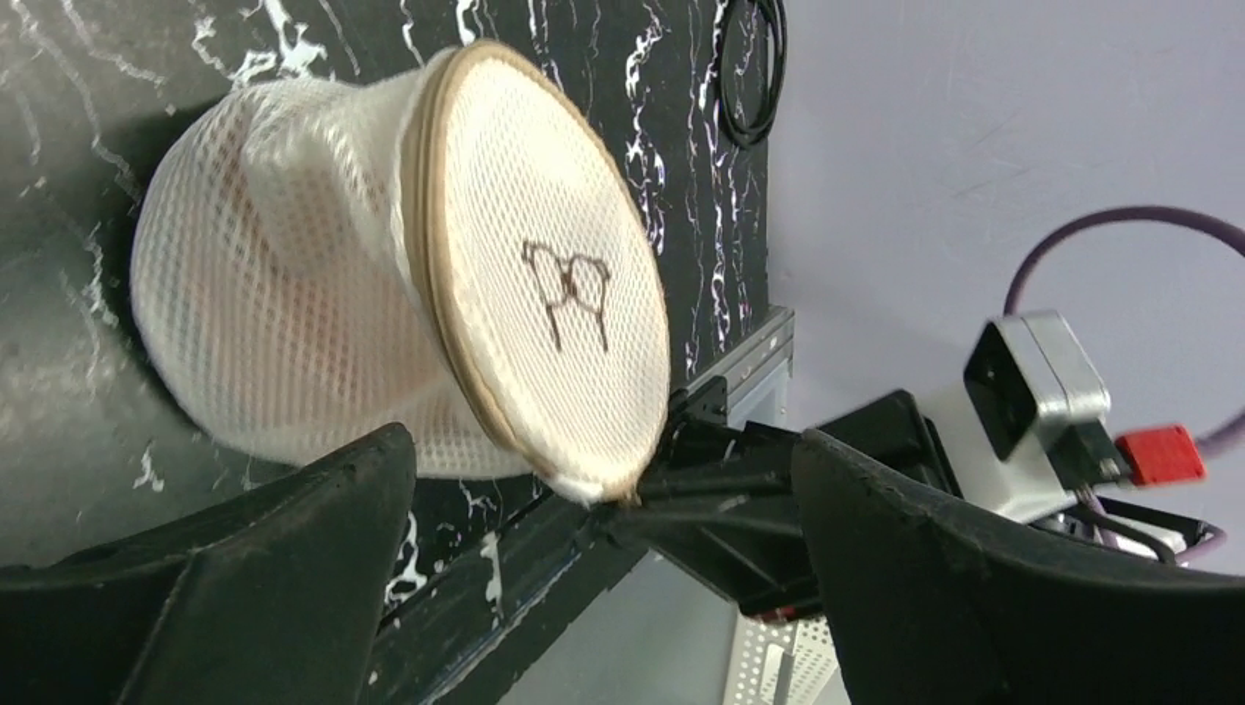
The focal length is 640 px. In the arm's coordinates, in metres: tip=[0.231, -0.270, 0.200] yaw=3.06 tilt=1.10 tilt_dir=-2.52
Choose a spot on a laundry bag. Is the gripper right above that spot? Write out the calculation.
Laundry bag: at (395, 268)
Spot straight below the gripper: (318, 361)
Offset right in the picture ≈ -0.004 m
Offset up in the picture ≈ 0.035 m
Picture right, in the arm's axes = (cos(yaw), sin(yaw)) = (cos(3.06), sin(3.06)) = (-0.997, 0.082)
Picture up, in the arm's axes = (-sin(yaw), cos(yaw)) = (-0.082, -0.997)
Move = offset right × picture right + offset up × picture up = -0.004 × (-0.997, 0.082) + 0.035 × (-0.082, -0.997) = (0.001, -0.035) m
Target = tip + move = (0.231, -0.270) + (0.001, -0.035) = (0.232, -0.305) m
Length of the move = √(0.001² + (-0.035)²) = 0.035 m
Lined up (within 0.02 m)? 0.035 ≥ 0.02, so no
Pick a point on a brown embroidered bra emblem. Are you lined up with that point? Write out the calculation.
Brown embroidered bra emblem: at (573, 278)
Spot straight below the gripper: (318, 361)
Offset right in the picture ≈ 0.073 m
Offset up in the picture ≈ 0.023 m
Picture right, in the arm's axes = (cos(yaw), sin(yaw)) = (cos(3.06), sin(3.06)) = (-0.997, 0.082)
Picture up, in the arm's axes = (-sin(yaw), cos(yaw)) = (-0.082, -0.997)
Move = offset right × picture right + offset up × picture up = 0.073 × (-0.997, 0.082) + 0.023 × (-0.082, -0.997) = (-0.075, -0.017) m
Target = tip + move = (0.231, -0.270) + (-0.075, -0.017) = (0.156, -0.287) m
Length of the move = √((-0.075)² + (-0.017)²) = 0.077 m
Lined up (within 0.02 m)? 0.077 ≥ 0.02, so no
